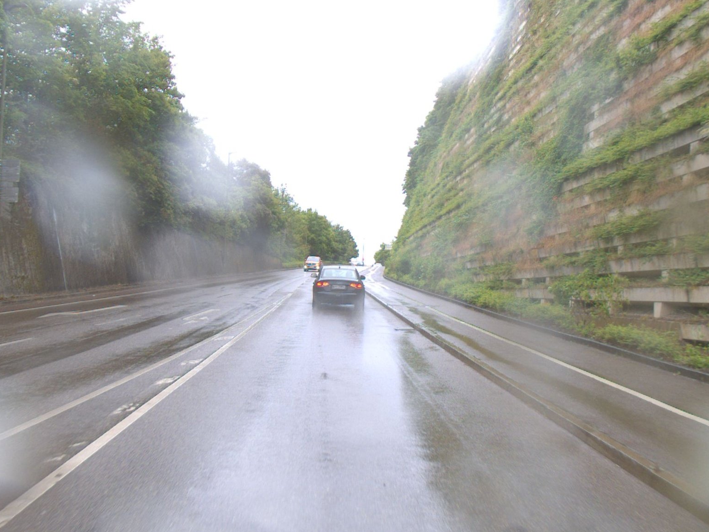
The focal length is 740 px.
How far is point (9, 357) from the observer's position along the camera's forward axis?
11363 mm

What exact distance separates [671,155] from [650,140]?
110 cm

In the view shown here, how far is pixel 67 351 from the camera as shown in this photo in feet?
40.2

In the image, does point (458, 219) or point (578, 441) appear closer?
point (578, 441)

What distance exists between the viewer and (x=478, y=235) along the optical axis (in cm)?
3063

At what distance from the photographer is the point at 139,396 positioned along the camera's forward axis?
8299 millimetres

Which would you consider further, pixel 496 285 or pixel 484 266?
pixel 484 266

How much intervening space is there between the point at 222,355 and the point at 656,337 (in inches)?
282

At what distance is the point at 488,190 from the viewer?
32646mm

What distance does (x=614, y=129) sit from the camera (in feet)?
64.6

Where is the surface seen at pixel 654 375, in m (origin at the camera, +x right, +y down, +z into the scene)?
(4.09, 1.43, 10.21)

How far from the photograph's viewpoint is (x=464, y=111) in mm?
50290

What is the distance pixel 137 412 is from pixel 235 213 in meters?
40.0

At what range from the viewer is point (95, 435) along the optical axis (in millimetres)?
6479

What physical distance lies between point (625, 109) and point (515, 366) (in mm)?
10505

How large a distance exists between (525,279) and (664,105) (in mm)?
7785

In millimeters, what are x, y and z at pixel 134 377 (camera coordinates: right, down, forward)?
(-2884, 1382, 9687)

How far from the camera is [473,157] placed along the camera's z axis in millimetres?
38833

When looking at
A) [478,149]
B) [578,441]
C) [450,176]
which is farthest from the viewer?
[450,176]

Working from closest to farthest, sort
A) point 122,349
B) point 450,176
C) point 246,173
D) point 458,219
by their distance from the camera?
point 122,349, point 458,219, point 450,176, point 246,173

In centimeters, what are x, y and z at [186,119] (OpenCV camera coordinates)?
(-907, -755, 4004)

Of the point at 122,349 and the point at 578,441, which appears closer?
the point at 578,441

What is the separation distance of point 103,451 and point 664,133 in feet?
44.2
